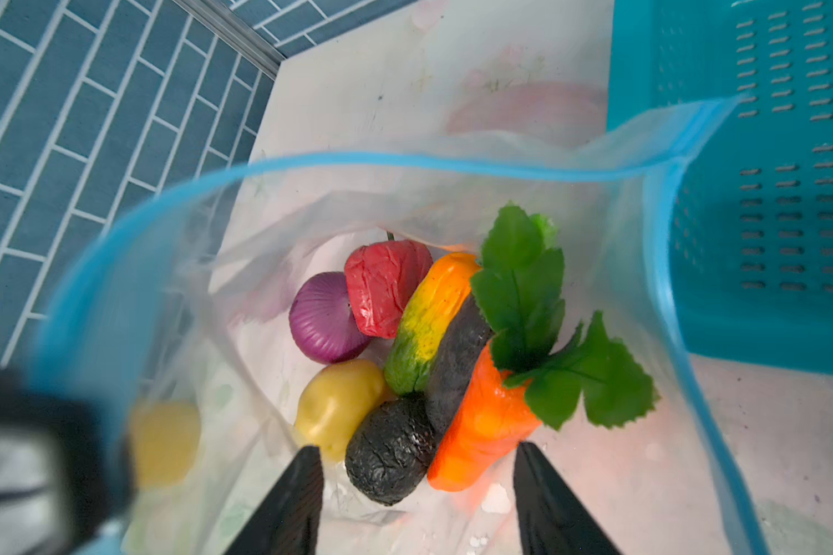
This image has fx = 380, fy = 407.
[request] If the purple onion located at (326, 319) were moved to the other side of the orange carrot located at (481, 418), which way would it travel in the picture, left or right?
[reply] right
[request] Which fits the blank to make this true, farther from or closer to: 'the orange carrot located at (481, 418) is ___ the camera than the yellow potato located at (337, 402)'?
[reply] closer to
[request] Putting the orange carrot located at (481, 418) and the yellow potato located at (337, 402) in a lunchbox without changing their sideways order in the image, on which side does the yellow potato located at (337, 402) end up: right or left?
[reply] left
